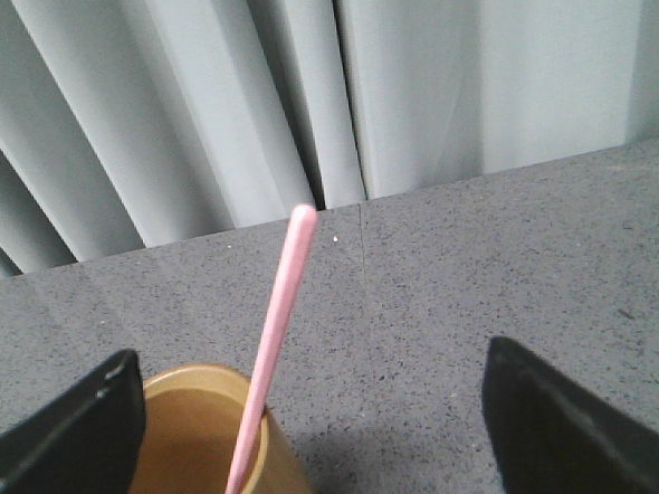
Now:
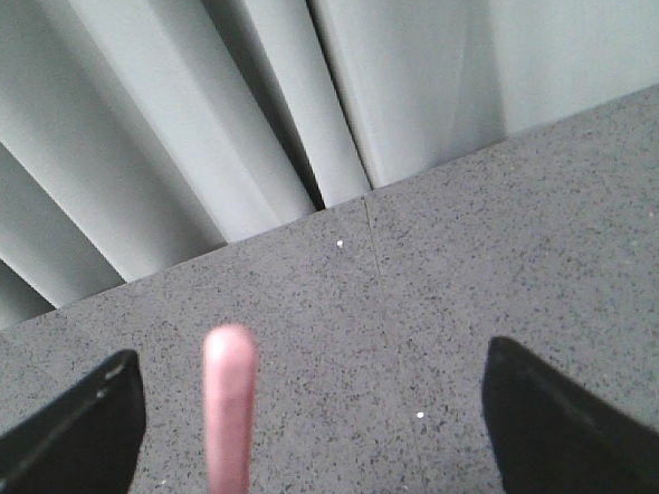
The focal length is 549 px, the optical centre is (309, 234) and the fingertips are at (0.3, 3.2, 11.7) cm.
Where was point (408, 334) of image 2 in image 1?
[380, 310]
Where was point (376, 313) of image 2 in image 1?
[357, 292]
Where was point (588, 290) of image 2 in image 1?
[521, 292]
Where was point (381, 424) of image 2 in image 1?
[350, 371]
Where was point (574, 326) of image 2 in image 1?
[507, 317]
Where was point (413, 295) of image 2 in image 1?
[389, 282]
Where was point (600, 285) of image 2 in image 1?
[531, 290]
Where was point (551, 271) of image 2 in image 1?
[496, 276]
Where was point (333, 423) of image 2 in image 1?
[312, 367]
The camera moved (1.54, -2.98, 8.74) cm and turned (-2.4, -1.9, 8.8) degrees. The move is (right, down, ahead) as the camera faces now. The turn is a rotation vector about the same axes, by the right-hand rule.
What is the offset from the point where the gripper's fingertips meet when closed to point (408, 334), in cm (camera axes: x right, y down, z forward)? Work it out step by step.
Same point in image 1: (380, 310)
Lens distortion: small
Without the rotation = (380, 310) rotated by (2.4, 1.9, -8.8) degrees = (407, 274)
Parallax in y = 274 − 334 = -60 px
Pixels from centre = 274 − 234 = 40 px
Depth = (focal length × move down − pixels from centre × move ahead) / parallax = (549 × (-2.98) − 40 × 8.74) / (-60) = (-1636.02 − 349.6) / (-60) = -1985.62 / (-60) = 33.1 cm
Right of the camera = (x − centre x) × depth / focal length = (408 − 309) × 33.1 / 549 = 6.0 cm
Down from the camera = (y − centre y) × depth / focal length = (334 − 234) × 33.1 / 549 = 6.0 cm
From the fingertips = (right, down, depth) − fingertips = (6.0, 6.0, 33.1) − (0.3, 3.2, 11.7) = (5.7, 2.8, 21.4) cm
If I closed now, would that point be between the fingertips? no
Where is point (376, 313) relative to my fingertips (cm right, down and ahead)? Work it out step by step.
Same point in image 1: (357, 292)
Lens distortion: small
Without the rotation = (357, 292) rotated by (2.4, 1.9, -8.8) degrees = (382, 260)
Parallax in y = 260 − 313 = -53 px
Pixels from centre = 260 − 234 = 26 px
Depth = (focal length × move down − pixels from centre × move ahead) / parallax = (549 × (-2.98) − 26 × 8.74) / (-53) = (-1636.02 − 227.24) / (-53) = -1863.26 / (-53) = 35.2 cm
Right of the camera = (x − centre x) × depth / focal length = (376 − 309) × 35.2 / 549 = 4.3 cm
Down from the camera = (y − centre y) × depth / focal length = (313 − 234) × 35.2 / 549 = 5.1 cm
From the fingertips = (right, down, depth) − fingertips = (4.3, 5.1, 35.2) − (0.3, 3.2, 11.7) = (4.0, 1.9, 23.5) cm
If I closed now, would that point be between the fingertips? no
